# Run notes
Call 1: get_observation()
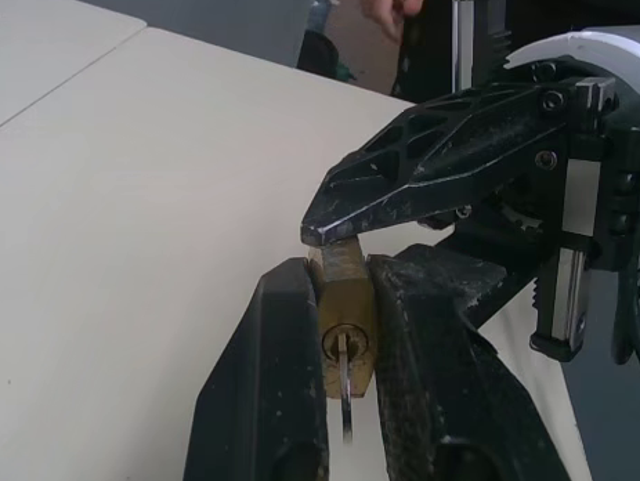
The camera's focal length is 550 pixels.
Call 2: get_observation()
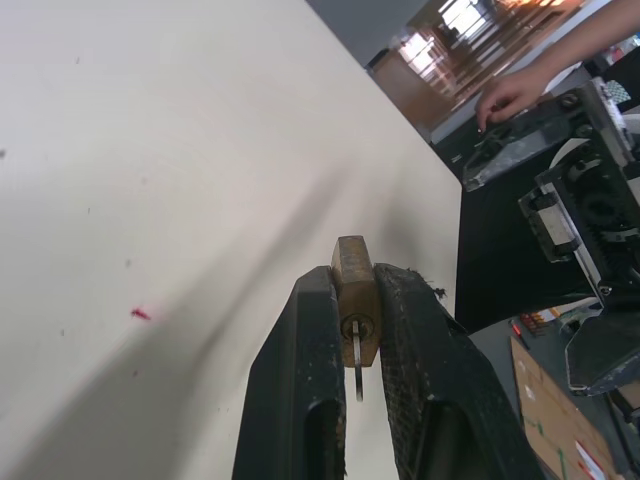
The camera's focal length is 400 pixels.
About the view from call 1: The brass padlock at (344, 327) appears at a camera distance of 9.2 cm.
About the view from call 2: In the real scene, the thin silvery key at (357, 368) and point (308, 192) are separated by 20.0 cm, point to point.
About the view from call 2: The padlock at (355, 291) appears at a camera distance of 9.0 cm.
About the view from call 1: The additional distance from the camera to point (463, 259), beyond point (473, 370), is 8.0 cm.
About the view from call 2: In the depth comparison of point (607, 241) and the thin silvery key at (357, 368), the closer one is the thin silvery key at (357, 368).
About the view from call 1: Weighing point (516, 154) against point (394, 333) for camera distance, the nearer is point (394, 333).
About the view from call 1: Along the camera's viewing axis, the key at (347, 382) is 9.4 cm out.
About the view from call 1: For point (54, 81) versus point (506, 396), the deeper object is point (54, 81).
